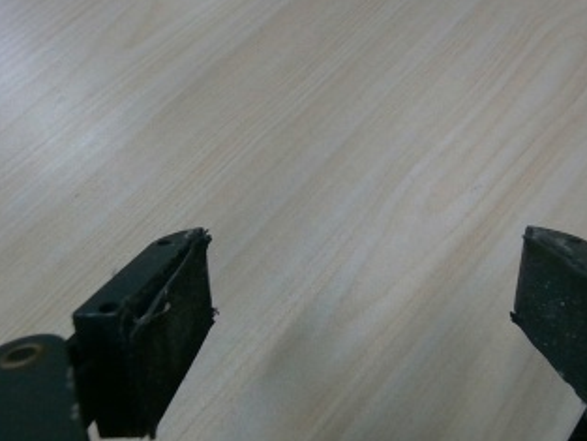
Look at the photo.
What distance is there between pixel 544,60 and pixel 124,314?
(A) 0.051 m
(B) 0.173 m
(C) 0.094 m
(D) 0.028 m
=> (B) 0.173 m
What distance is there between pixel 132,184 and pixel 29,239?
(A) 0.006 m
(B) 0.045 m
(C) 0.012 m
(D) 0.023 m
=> (B) 0.045 m
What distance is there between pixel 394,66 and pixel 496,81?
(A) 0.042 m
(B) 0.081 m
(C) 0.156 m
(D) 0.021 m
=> (A) 0.042 m
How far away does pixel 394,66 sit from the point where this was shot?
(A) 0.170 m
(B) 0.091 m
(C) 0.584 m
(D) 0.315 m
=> (A) 0.170 m
